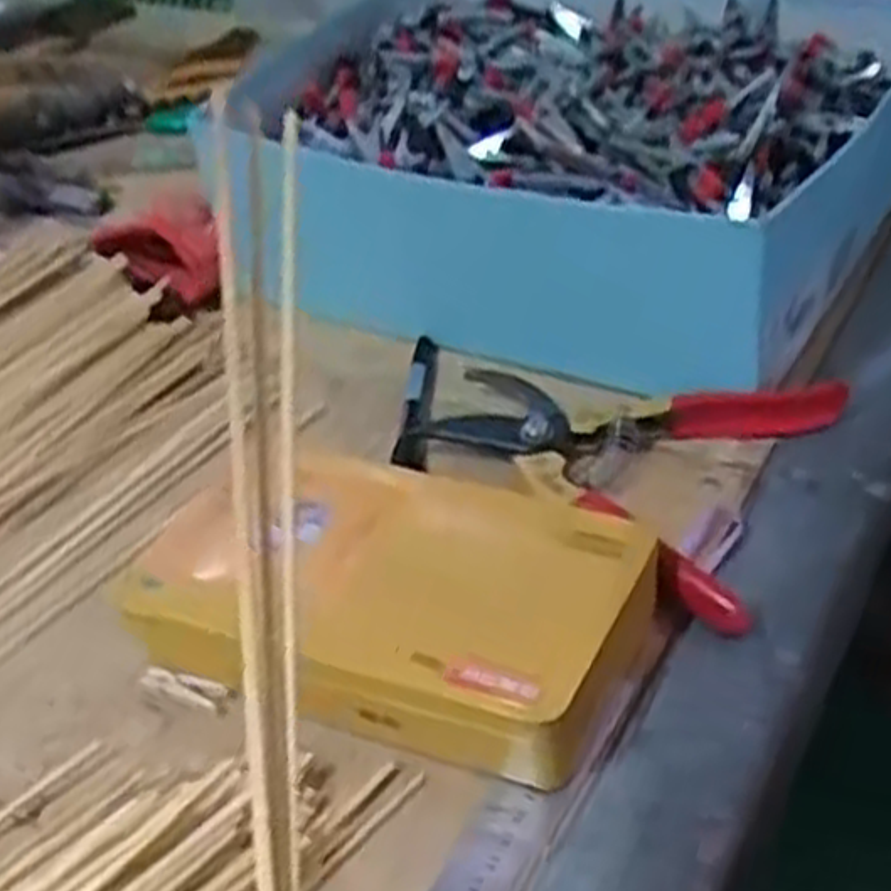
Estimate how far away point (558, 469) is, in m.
0.511
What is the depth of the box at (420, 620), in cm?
45.2
